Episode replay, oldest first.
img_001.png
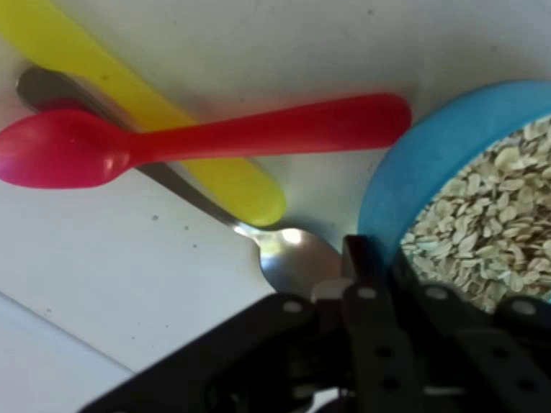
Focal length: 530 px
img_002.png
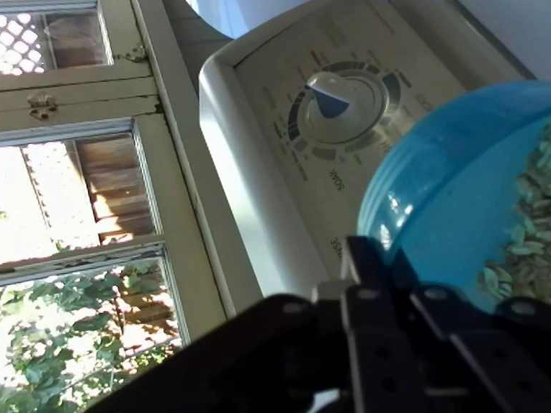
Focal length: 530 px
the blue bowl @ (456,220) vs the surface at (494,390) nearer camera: the surface at (494,390)
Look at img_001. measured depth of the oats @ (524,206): 20.0 centimeters
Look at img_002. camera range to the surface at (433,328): 11.4 centimeters
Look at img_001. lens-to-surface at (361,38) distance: 19.3 centimeters
